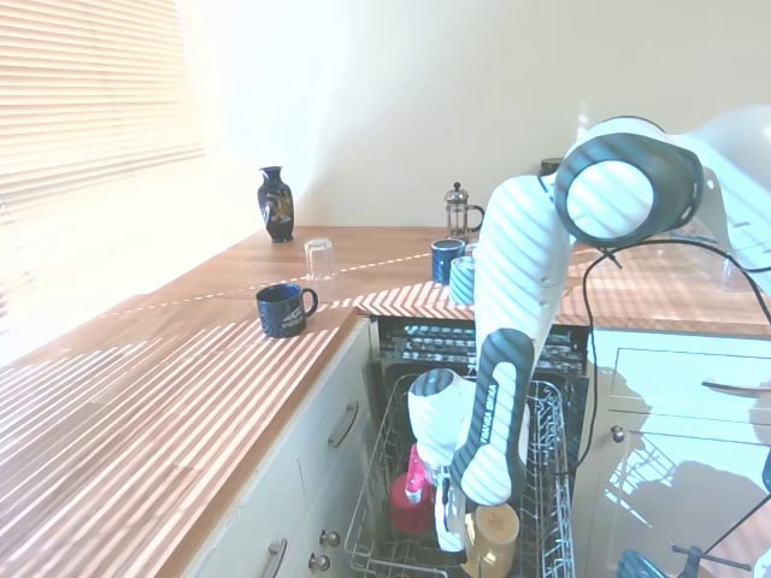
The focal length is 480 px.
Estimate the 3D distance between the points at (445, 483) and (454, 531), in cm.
6.7
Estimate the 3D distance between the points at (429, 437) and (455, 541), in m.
0.162
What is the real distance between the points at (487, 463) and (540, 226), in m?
0.305
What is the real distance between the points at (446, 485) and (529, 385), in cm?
25.5
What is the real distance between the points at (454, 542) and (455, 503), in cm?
5.6
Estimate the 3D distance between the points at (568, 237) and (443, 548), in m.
0.499
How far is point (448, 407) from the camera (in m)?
0.696
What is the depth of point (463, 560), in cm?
80.9
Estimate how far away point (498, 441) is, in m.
0.605
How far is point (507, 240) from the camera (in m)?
0.562
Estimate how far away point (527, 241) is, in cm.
55.1
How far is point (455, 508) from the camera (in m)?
0.717
